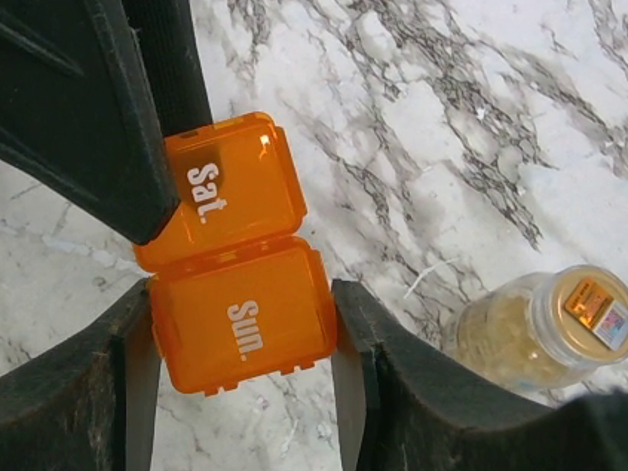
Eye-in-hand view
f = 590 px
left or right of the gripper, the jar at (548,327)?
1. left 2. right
2.
